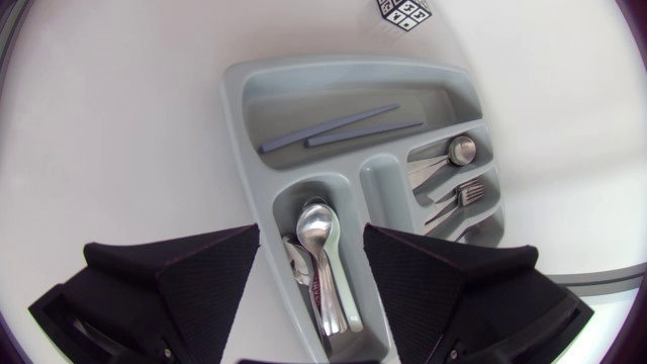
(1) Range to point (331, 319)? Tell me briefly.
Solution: Roughly 0.174 meters.
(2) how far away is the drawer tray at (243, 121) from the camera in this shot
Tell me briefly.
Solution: I'd say 0.141 meters.
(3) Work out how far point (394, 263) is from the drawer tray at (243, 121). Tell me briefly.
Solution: 0.119 meters or so.
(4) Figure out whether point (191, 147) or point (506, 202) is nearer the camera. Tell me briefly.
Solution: Point (191, 147) is nearer the lens.
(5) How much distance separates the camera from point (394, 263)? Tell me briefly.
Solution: It's 0.080 meters away.
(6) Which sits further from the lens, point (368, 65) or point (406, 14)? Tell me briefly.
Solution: I think point (406, 14).
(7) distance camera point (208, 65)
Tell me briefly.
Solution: 0.166 meters.
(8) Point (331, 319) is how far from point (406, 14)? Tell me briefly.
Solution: roughly 0.410 meters
